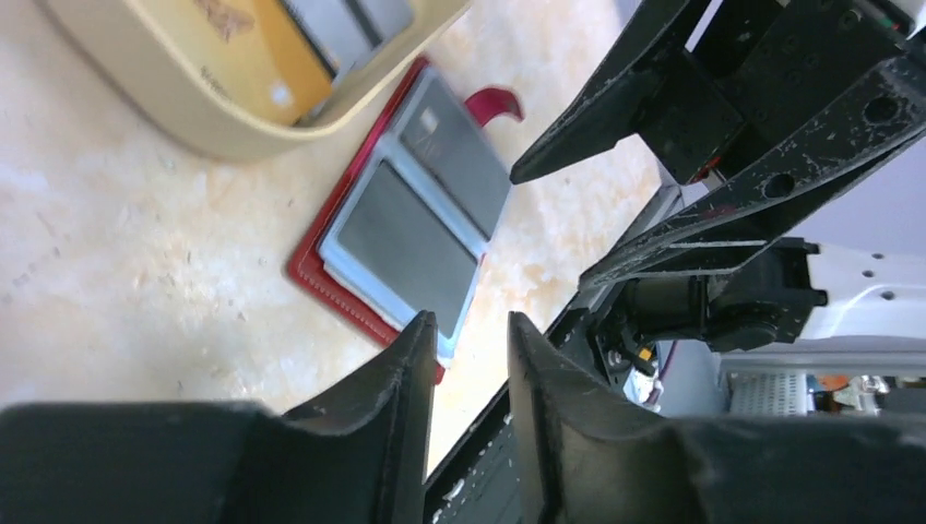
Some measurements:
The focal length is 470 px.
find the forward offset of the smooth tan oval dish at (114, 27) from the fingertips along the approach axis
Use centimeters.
4.9 cm

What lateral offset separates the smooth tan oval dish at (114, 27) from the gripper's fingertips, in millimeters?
left: 97 mm

